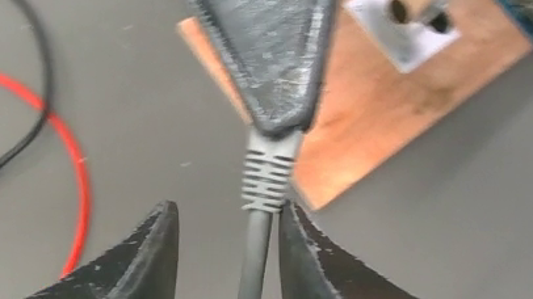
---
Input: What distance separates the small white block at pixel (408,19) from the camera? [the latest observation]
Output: 49.5 cm
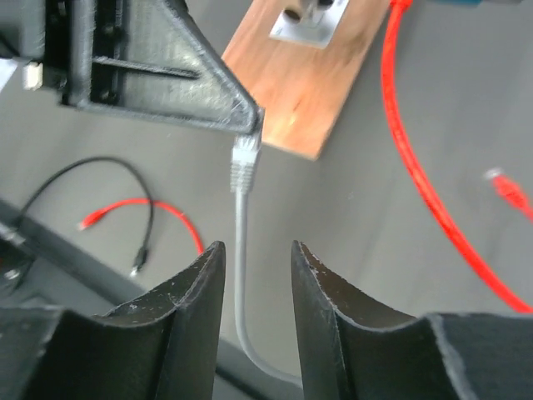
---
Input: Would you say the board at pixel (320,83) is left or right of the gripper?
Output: Right
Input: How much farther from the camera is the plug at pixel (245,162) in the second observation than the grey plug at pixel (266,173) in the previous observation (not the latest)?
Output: 3.0 cm
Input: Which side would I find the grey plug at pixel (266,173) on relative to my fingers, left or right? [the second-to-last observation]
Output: Right
